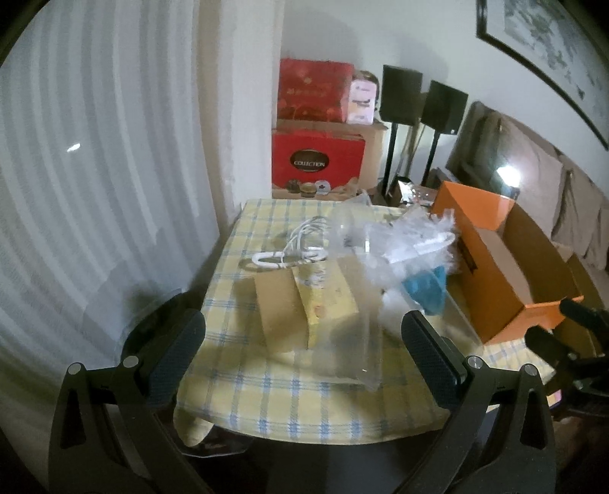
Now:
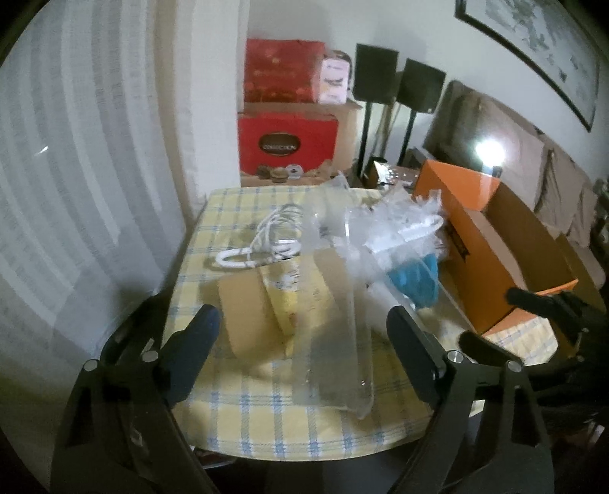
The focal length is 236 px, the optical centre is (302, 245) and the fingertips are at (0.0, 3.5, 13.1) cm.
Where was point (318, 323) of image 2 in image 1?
[338, 317]
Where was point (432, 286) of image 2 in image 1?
[439, 295]
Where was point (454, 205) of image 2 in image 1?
[465, 223]
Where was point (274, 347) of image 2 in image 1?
[298, 337]
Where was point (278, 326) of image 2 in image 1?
[305, 316]
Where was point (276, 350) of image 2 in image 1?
[299, 340]
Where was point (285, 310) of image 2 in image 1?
[311, 303]
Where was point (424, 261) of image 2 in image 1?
[435, 273]
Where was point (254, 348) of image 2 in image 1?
[280, 337]
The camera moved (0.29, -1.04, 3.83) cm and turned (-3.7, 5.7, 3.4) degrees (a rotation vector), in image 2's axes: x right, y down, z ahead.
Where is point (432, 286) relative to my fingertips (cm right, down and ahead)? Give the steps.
Same point in image 1: (439, 295)
Lens distortion: too large to triangulate
Depth ≈ 21.3 cm
Right of the camera ≈ 13.3 cm
Down from the camera ≈ 4.2 cm
Offset = (right, down, depth) - fingertips = (13.3, 4.2, 21.3) - (0.0, 3.5, 13.1) = (13.3, 0.7, 8.2) cm
Is that point where the fingertips would close? no
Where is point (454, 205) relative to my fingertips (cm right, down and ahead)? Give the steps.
Same point in image 1: (465, 223)
Lens distortion: too large to triangulate
Depth ≈ 27.1 cm
Right of the camera ≈ 20.7 cm
Down from the camera ≈ -5.6 cm
Offset = (right, down, depth) - fingertips = (20.7, -5.6, 27.1) - (0.0, 3.5, 13.1) = (20.7, -9.1, 14.0) cm
Is that point where the fingertips would close? no
